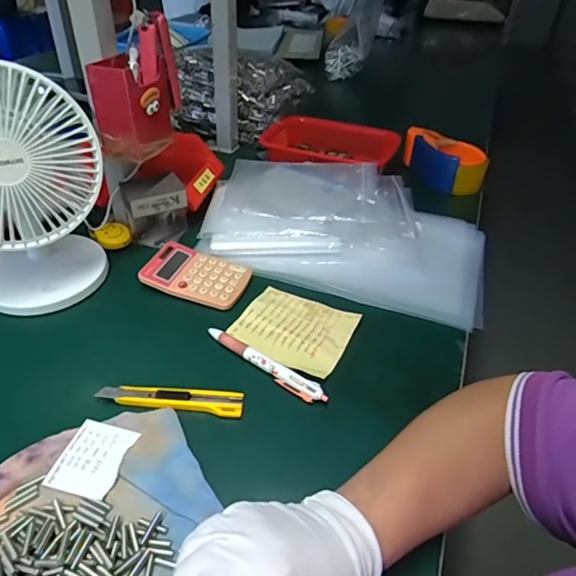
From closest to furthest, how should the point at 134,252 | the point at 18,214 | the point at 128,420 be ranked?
the point at 128,420
the point at 18,214
the point at 134,252

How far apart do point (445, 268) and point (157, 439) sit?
395 mm

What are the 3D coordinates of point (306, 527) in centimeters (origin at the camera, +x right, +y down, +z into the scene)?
(1.0, 13.5, 26.5)

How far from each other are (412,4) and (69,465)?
2.620 meters

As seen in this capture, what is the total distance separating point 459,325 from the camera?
51.4 cm

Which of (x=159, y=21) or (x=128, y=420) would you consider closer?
(x=128, y=420)

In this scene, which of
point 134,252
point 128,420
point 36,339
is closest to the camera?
point 128,420

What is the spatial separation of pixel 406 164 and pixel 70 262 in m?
0.572

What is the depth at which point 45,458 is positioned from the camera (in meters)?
0.377

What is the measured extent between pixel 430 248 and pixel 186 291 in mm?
312

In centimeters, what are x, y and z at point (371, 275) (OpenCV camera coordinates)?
(10.1, -1.5, 56.5)

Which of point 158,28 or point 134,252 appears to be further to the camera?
point 134,252

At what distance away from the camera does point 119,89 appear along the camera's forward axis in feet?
1.547

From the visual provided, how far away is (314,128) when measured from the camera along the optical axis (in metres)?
0.837

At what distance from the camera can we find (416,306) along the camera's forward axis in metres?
0.530

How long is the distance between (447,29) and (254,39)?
3.363 feet

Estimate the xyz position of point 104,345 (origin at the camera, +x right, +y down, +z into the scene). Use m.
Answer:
(-0.214, 0.067, 0.546)

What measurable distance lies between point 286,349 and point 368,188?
0.901 feet

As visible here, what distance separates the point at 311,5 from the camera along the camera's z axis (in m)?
2.154

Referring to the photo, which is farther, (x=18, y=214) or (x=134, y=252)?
(x=134, y=252)

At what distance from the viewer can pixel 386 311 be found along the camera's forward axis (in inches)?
20.90

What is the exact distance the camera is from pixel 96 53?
488mm

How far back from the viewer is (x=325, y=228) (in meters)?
0.588
